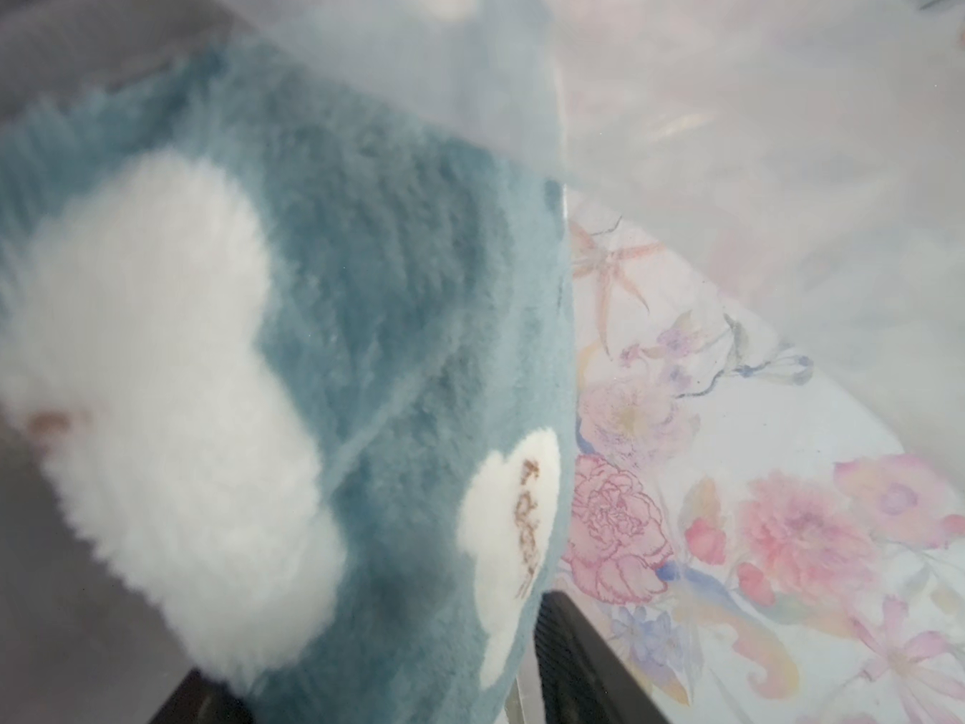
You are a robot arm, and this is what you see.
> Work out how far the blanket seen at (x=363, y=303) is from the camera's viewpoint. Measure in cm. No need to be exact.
7
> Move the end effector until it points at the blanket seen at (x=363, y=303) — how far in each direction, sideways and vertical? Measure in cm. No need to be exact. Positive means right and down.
(-1, -6)
